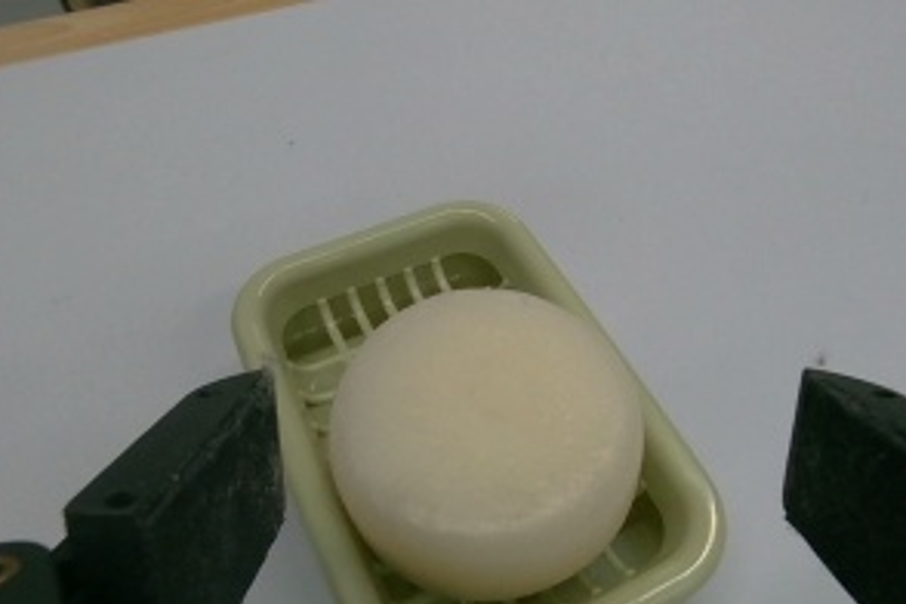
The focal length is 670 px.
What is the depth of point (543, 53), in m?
0.282
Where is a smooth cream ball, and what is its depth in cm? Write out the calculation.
Position in the image: (488, 417)
Edges: (331, 445), (642, 445)
Size in pixels = 642 - 331 = 311 px
True size: about 6.5 cm
Depth = focal length * true size / size in pixels = 670 * 6.5 / 311 = 14.0 cm
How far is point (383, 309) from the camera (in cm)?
19.2
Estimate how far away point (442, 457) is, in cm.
13.2
